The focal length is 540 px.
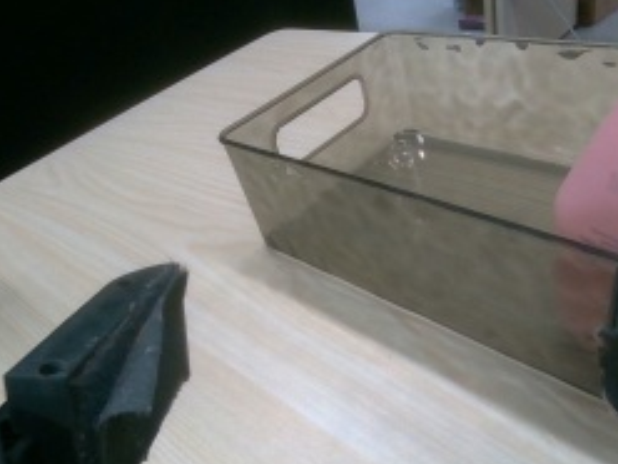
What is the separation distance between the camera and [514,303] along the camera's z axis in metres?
0.203

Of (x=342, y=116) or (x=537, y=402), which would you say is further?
(x=342, y=116)

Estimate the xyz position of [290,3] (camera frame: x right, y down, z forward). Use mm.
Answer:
(-44, -576, 1397)

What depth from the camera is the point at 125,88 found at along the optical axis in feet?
3.619

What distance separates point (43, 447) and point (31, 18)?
1046mm

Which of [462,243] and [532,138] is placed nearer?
[462,243]

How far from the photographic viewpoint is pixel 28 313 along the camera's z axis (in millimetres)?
354

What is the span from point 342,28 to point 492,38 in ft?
4.070

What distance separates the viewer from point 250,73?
60.0 centimetres

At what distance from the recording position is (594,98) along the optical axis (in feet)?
0.970

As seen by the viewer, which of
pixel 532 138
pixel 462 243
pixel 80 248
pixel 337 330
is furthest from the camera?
pixel 80 248

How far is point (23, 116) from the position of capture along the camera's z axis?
96.5cm

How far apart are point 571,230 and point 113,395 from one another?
0.543ft

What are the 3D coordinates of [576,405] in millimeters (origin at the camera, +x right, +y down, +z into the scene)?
(106, 68, 204)

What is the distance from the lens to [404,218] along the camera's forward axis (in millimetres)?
221

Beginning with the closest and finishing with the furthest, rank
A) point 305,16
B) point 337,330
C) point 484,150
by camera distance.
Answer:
point 337,330, point 484,150, point 305,16

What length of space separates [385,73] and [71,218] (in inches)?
10.52

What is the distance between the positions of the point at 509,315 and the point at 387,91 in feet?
0.709

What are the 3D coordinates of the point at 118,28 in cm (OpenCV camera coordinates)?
(-35.9, -38.4, 106.5)

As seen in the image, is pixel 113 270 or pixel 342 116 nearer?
pixel 113 270

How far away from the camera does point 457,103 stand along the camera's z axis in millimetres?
363

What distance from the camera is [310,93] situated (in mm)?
335

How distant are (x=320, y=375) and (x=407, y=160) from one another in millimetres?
183
